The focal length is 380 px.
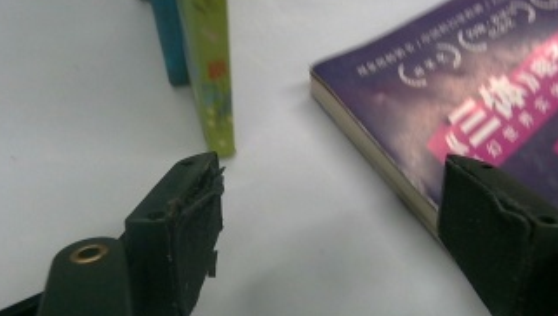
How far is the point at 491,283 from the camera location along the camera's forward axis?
8.0 cm

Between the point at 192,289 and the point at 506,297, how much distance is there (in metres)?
0.065

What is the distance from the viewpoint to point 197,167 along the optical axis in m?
0.091

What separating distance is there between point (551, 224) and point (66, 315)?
0.083 meters

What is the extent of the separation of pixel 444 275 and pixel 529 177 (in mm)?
62

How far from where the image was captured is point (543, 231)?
0.067 meters

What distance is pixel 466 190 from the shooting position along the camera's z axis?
89 mm

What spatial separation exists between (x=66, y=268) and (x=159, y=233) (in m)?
0.015

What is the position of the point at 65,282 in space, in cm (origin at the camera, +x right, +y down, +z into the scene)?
(-3.4, 2.0, 6.0)

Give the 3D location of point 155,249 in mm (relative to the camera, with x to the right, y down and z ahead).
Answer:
(-23, 17, 70)

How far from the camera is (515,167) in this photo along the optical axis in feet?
0.580

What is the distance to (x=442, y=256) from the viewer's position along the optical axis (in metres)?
0.182

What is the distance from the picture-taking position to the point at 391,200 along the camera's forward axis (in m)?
0.200

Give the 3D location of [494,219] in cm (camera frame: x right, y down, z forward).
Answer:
(4.6, 1.3, 7.8)

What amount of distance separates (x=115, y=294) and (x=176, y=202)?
22mm

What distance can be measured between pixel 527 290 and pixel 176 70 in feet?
0.583

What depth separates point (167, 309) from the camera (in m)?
0.073

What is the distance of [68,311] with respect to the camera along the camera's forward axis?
0.180 ft
